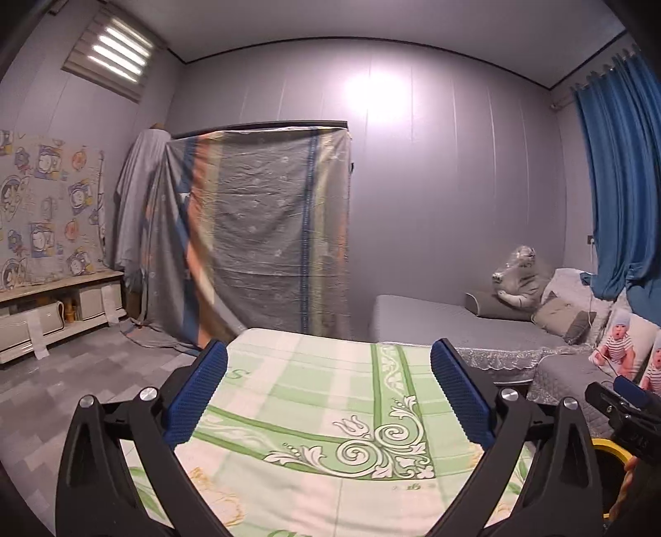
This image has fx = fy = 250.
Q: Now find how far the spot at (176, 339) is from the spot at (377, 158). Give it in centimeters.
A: 220
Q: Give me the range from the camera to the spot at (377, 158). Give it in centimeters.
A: 194
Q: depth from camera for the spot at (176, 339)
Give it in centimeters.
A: 169
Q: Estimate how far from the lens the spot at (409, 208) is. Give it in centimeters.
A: 195
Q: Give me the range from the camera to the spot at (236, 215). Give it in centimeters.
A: 158
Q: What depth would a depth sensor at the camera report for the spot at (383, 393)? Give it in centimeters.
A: 52
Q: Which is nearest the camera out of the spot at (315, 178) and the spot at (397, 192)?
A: spot at (315, 178)
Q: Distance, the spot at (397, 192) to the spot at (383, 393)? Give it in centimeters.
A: 174
